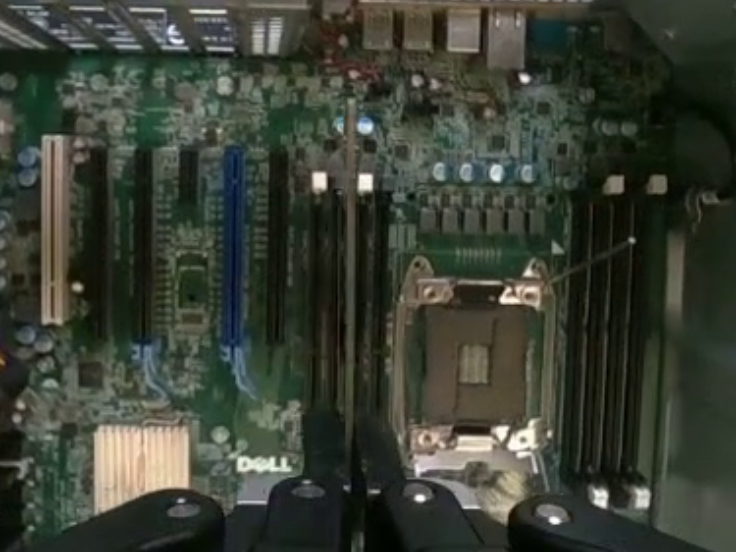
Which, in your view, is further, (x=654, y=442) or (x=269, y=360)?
(x=654, y=442)

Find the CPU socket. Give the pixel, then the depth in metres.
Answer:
[470, 368], 0.382 metres

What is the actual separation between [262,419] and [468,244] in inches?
5.05

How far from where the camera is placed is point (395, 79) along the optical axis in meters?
0.359

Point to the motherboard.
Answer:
(185, 230)

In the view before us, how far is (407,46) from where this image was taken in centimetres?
34.6

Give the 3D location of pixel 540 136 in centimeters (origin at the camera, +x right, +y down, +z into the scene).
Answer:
(8.1, -6.6, 37.4)

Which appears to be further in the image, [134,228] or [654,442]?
[654,442]

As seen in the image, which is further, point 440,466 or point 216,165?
point 440,466

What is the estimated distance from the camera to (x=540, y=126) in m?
0.373

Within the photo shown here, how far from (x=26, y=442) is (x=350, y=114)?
0.217 m

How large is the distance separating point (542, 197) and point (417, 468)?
14.2cm

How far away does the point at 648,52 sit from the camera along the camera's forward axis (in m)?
0.377

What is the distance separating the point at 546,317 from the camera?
386mm

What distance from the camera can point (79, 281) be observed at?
349 mm

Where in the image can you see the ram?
[350,230]

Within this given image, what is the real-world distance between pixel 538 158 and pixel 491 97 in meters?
0.037

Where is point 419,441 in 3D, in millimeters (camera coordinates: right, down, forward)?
(24, 78, 382)

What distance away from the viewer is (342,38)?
1.128 feet

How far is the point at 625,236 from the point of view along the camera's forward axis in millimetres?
384
